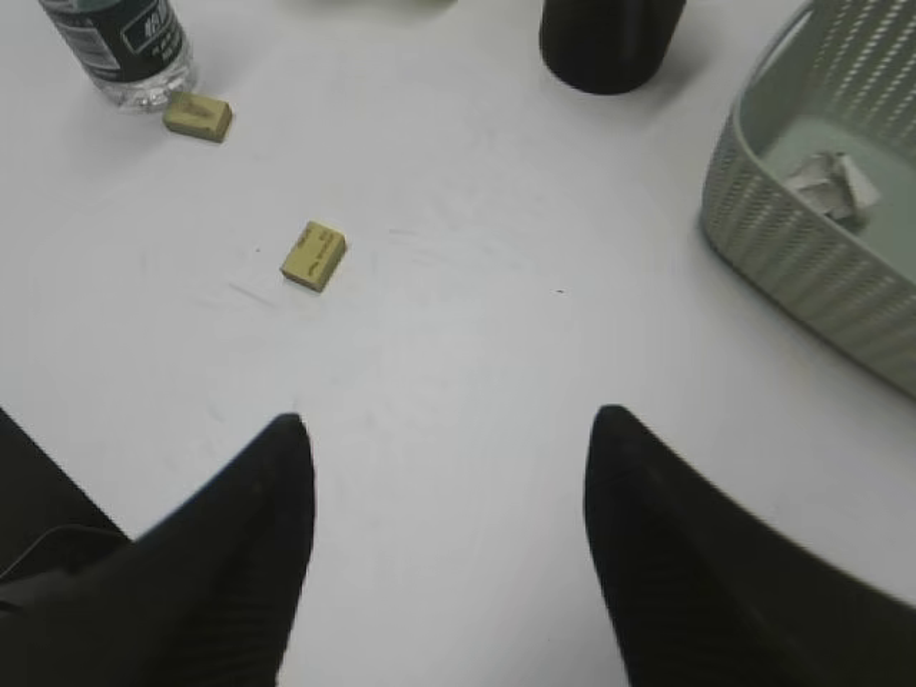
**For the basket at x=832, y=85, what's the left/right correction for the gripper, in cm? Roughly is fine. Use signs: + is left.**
-22

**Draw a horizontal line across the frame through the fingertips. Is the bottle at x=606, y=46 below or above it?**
Above.

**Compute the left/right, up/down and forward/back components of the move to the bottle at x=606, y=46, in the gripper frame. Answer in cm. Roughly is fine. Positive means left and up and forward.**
-9, 5, 32

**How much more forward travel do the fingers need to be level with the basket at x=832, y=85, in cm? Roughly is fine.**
32

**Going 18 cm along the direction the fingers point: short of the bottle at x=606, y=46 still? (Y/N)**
Y.

